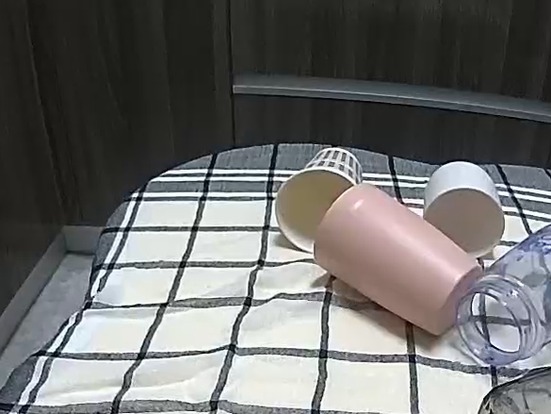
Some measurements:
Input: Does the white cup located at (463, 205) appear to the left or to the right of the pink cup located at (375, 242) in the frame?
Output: right
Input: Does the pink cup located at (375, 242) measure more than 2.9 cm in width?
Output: yes
